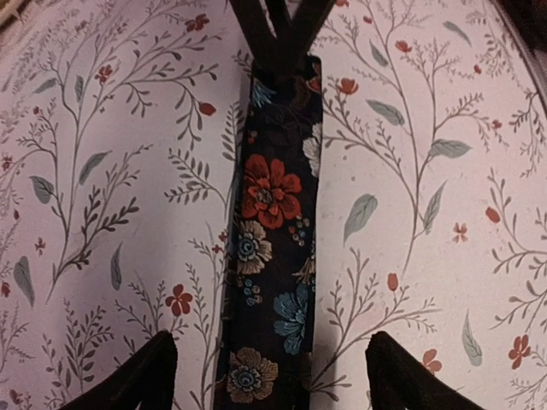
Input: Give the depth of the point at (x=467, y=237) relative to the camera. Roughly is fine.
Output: 13 cm
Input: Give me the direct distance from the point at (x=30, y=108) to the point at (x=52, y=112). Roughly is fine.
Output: 4 cm
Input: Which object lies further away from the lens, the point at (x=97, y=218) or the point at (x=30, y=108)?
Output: the point at (x=30, y=108)
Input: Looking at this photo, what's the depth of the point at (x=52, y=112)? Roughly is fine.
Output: 17 cm
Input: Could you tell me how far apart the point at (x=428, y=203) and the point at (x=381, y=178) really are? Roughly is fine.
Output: 3 cm
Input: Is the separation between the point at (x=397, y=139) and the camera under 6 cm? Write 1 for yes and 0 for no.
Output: 0
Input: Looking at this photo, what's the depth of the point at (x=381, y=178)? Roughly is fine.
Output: 14 cm
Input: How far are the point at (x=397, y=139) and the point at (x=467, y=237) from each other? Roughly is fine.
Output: 6 cm
